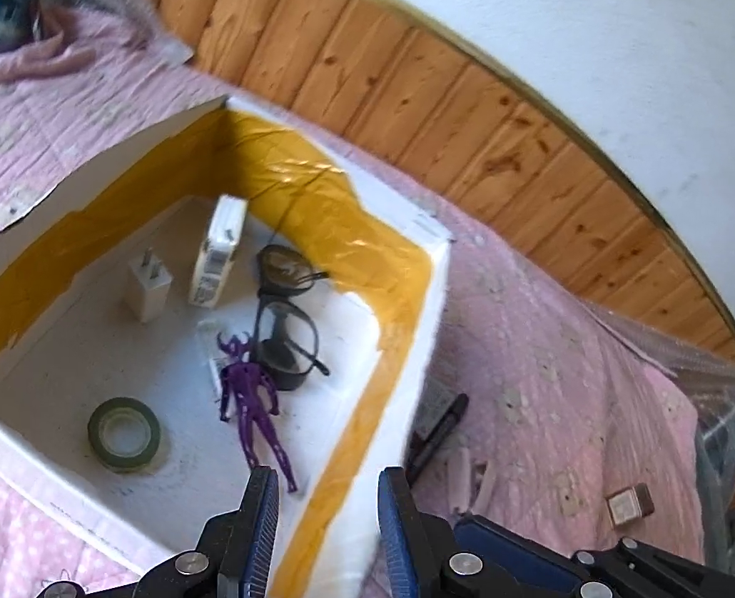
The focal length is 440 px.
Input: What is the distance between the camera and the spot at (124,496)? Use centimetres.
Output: About 21.4 cm.
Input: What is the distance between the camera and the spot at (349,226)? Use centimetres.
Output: About 38.0 cm.
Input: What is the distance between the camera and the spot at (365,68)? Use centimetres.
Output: About 58.0 cm.
